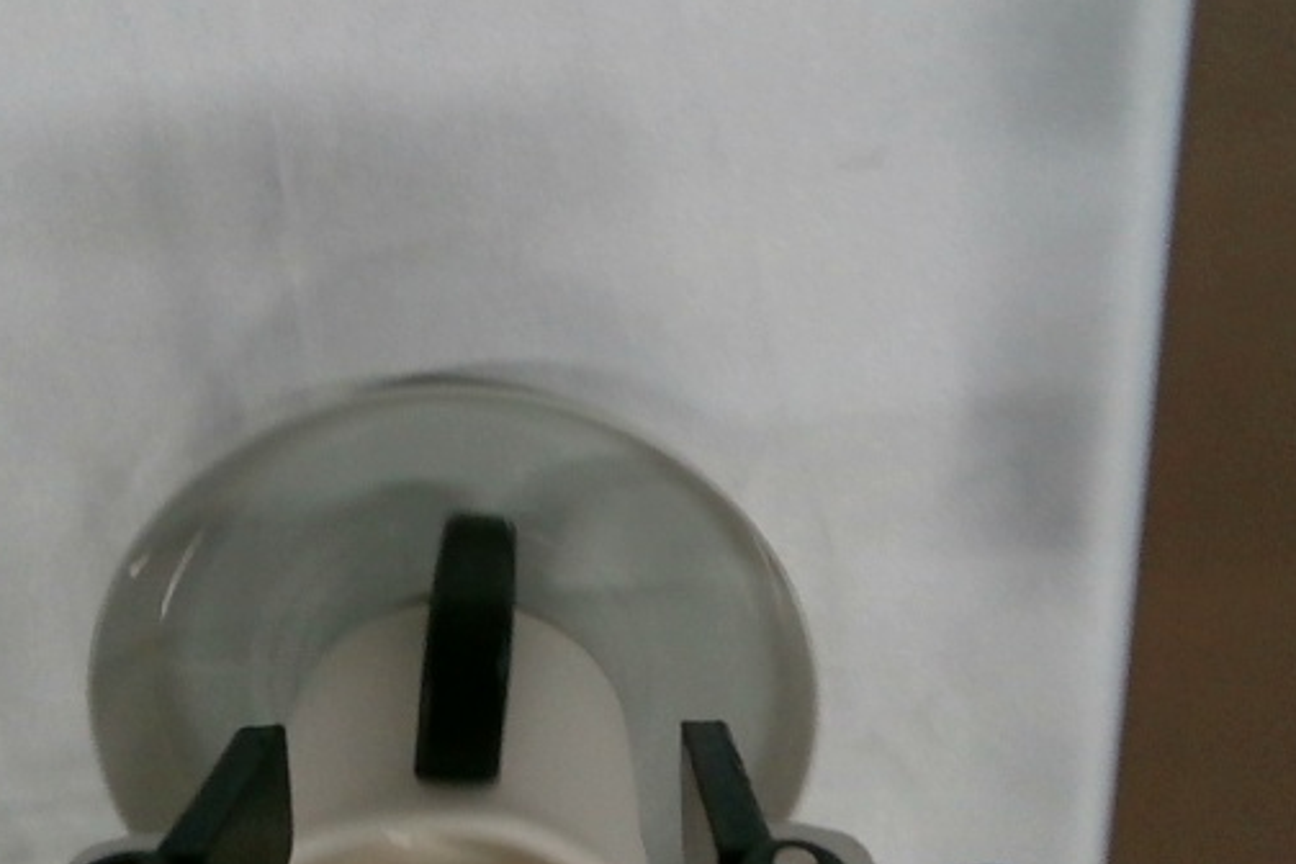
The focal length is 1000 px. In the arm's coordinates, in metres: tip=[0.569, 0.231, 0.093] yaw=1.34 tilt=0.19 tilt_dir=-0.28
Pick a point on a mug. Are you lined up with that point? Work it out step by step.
Mug: at (543, 808)
Where the gripper would land: (489, 702)
Offset right in the image ≈ 0.009 m
Offset up in the image ≈ -0.025 m
Image right, in the arm's axes = (cos(yaw), sin(yaw)) = (cos(1.34), sin(1.34)) = (0.229, 0.973)
Image up, in the arm's axes = (-sin(yaw), cos(yaw)) = (-0.973, 0.229)
Move = offset right * image right + offset up * image up = 0.009 * (0.229, 0.973) + (-0.025) * (-0.973, 0.229) = (0.026, 0.003) m
New position = tip + move = (0.569, 0.231) + (0.026, 0.003) = (0.595, 0.234) m
Distance to move = sqrt(0.026^2 + 0.003^2) = 0.026 m
Lined up (within 0.02 m)? 0.026 >= 0.02, so no
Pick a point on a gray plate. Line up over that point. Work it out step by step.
Gray plate: at (235, 579)
Where the gripper would land: (489, 702)
Offset right in the image ≈ -0.068 m
Offset up in the image ≈ -0.009 m (measured in the arm's xy plane; from this camera angle, the point appears above the landing spot)
Image right, in the arm's axes = (cos(yaw), sin(yaw)) = (cos(1.34), sin(1.34)) = (0.229, 0.973)
Image up, in the arm's axes = (-sin(yaw), cos(yaw)) = (-0.973, 0.229)
Move = offset right * image right + offset up * image up = -0.068 * (0.229, 0.973) + (-0.009) * (-0.973, 0.229) = (-0.007, -0.068) m
New position = tip + move = (0.569, 0.231) + (-0.007, -0.068) = (0.562, 0.163) m
Distance to move = sqrt((-0.007)^2 + (-0.068)^2) = 0.068 m
Lined up already (within 0.02 m)? 0.068 >= 0.02, so no
